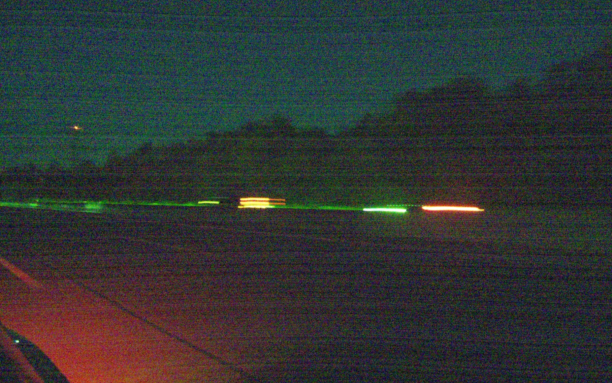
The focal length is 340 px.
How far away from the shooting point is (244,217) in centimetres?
1662

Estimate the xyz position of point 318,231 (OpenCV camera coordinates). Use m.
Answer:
(0.50, 1.55, 13.35)

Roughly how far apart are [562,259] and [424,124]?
101 ft

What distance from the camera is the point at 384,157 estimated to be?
36725mm

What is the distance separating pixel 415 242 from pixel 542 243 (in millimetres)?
3145

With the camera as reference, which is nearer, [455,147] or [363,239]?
[363,239]

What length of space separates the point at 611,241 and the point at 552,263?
2.30 meters

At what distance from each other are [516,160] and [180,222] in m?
26.5

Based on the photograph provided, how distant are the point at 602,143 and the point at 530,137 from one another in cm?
440

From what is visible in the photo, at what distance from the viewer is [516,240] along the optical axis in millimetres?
8958

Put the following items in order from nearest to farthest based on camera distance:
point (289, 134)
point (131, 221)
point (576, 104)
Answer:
point (131, 221), point (576, 104), point (289, 134)

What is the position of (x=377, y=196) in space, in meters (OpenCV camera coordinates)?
(7.62, 0.50, 35.96)

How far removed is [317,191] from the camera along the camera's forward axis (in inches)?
1639

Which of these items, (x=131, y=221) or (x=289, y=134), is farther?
(x=289, y=134)

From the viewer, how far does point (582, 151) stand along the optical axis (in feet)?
81.2

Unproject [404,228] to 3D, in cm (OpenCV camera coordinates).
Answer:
(326, 119, 1114)

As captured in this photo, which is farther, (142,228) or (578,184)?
(578,184)

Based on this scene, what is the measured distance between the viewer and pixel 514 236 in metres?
9.04

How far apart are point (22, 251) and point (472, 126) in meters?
30.9

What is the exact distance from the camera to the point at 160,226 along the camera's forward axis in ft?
57.1

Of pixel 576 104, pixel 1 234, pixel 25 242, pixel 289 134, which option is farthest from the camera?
pixel 289 134

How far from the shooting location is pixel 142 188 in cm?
7338

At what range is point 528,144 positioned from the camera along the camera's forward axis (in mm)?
26336
